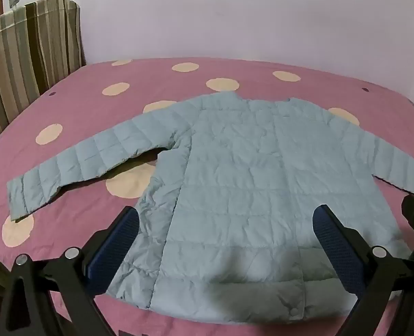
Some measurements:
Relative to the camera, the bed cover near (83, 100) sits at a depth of 60.5 cm.
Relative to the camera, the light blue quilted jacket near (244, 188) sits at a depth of 32.8 cm.
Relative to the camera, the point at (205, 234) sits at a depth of 27.5 cm.
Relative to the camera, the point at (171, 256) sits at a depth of 25.1 cm.
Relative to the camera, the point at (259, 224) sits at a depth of 28.1 cm.
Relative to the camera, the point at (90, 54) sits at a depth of 90.1 cm.
